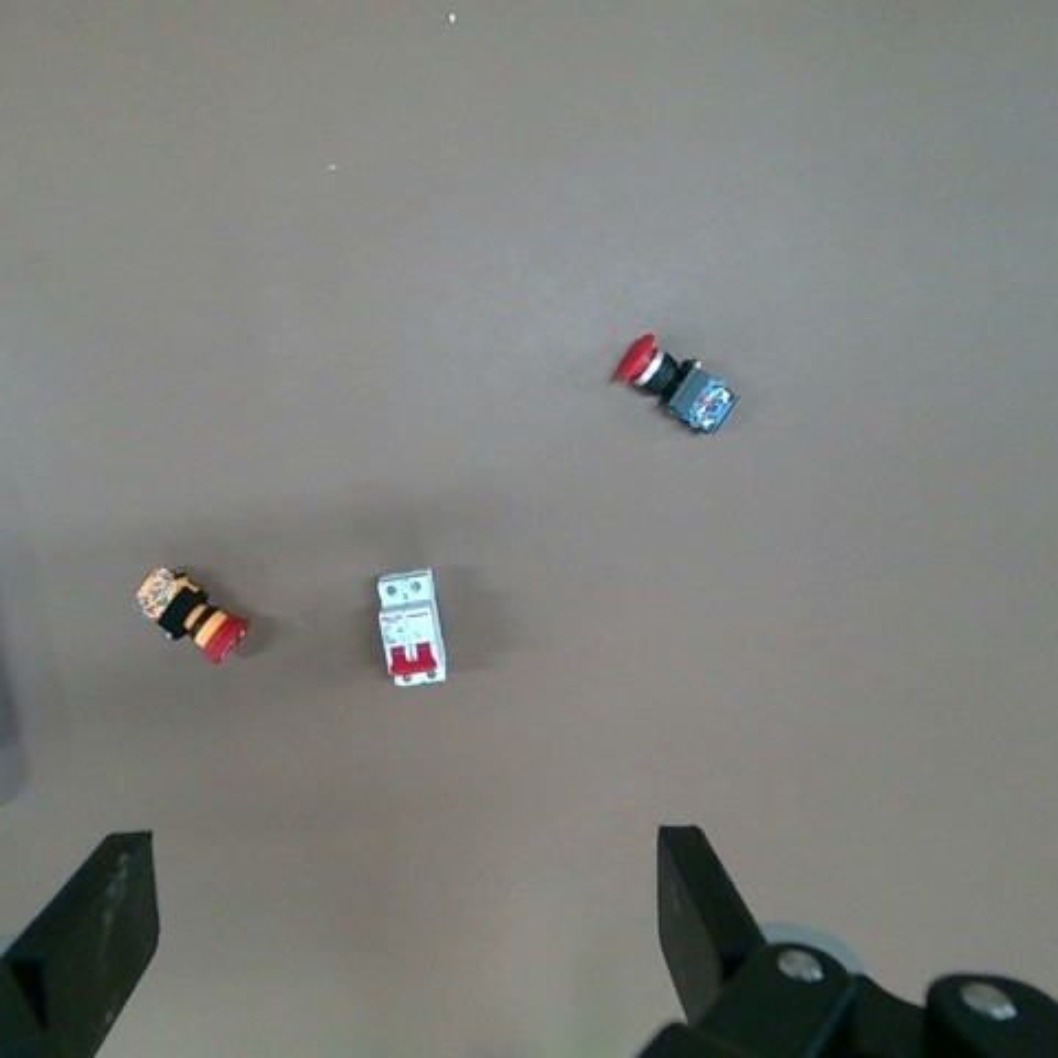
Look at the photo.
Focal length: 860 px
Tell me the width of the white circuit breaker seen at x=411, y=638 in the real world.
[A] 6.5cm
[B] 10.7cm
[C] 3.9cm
C

